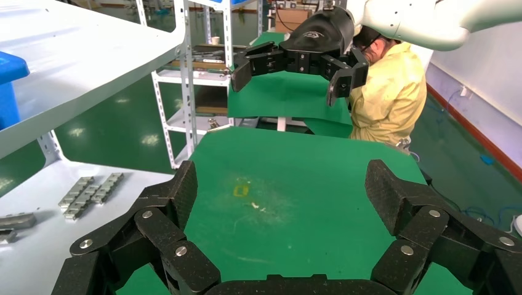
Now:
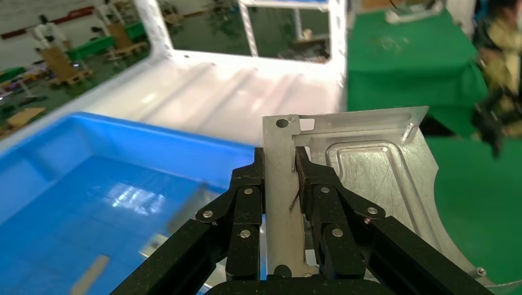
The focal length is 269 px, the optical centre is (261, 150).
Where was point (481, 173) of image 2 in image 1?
[307, 160]
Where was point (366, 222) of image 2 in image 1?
on the gripper
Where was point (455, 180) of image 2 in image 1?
[286, 164]
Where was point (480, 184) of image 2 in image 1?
[304, 168]
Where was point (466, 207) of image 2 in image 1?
[286, 185]
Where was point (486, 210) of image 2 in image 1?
[300, 188]
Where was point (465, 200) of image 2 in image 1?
[287, 179]
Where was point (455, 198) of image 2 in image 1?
[279, 178]
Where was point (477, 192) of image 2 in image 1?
[298, 174]
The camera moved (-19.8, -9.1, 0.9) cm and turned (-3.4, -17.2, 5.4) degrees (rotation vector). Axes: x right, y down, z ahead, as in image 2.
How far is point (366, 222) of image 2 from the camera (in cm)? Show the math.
Same point in image 1: it moves with the camera, so can't triangulate
Depth by eye ≈ 10.4 cm
